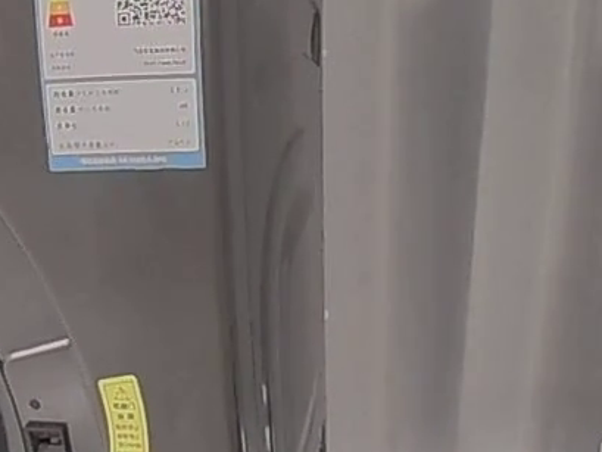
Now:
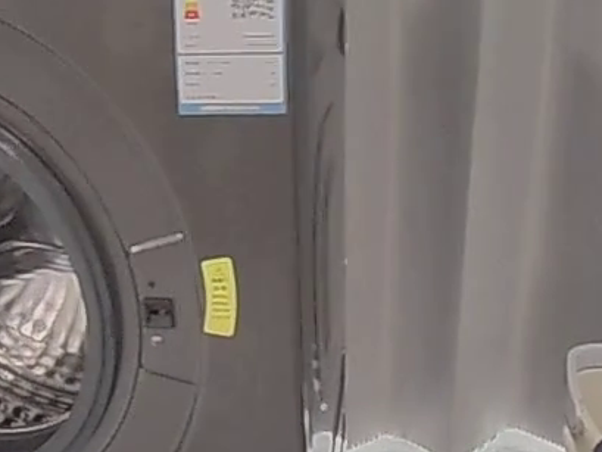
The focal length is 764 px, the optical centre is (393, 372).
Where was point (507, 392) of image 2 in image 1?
[517, 446]
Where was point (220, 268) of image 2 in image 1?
[123, 390]
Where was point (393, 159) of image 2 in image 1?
[386, 185]
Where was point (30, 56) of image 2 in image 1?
out of view
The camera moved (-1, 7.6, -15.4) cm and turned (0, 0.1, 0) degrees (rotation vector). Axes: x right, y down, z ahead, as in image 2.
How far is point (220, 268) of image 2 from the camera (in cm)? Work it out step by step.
Match in image 1: (123, 390)
Lens distortion: too large to triangulate
Estimated depth ≈ 49.2 cm
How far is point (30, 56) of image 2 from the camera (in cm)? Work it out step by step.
Match in image 1: out of view, so can't triangulate
Estimated depth ≈ 43.6 cm
